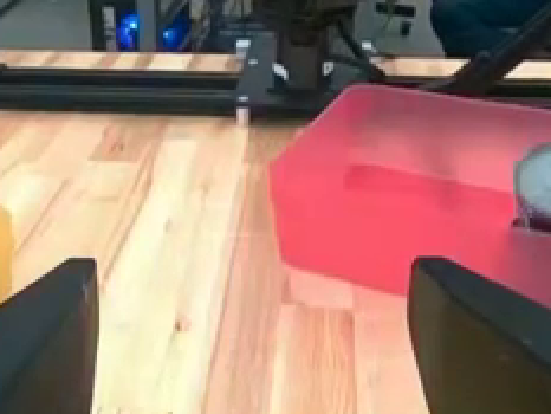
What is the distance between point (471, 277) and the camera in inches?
3.97

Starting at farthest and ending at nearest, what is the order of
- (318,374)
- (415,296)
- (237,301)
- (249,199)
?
(249,199) → (237,301) → (318,374) → (415,296)

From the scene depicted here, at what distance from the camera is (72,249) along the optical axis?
52.8 centimetres

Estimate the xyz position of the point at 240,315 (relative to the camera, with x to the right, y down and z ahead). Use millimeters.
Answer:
(-23, 65, 466)

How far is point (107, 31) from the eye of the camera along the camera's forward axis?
2583 mm

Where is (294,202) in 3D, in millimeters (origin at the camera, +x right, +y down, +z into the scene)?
(10, -4, 488)

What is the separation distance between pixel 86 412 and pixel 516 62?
0.663 metres

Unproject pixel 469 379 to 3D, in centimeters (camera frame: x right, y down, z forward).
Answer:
(2.2, 2.0, 9.2)

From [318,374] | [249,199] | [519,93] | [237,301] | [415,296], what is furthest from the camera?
[519,93]

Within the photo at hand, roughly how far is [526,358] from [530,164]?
0.427 meters

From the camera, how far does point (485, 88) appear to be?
28.08 inches

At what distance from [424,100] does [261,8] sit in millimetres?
192

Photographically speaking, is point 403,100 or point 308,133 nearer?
point 308,133

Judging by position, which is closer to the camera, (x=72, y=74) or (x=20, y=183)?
(x=20, y=183)

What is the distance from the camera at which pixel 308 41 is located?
71.0 centimetres

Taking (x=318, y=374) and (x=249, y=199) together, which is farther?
(x=249, y=199)

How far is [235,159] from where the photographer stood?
2.147 ft

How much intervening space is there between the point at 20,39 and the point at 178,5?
134.5 centimetres

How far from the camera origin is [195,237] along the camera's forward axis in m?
0.544

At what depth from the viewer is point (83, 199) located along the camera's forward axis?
591 mm

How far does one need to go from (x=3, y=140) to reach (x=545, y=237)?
1.564 ft

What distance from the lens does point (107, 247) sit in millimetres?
529
